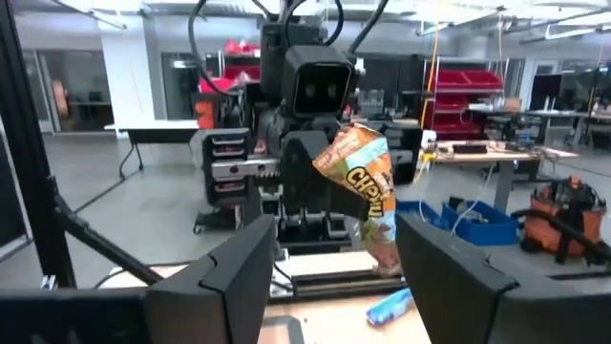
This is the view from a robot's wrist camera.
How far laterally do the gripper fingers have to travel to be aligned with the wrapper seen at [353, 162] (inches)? 0.6 in right
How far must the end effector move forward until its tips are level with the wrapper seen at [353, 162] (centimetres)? 6.4 cm
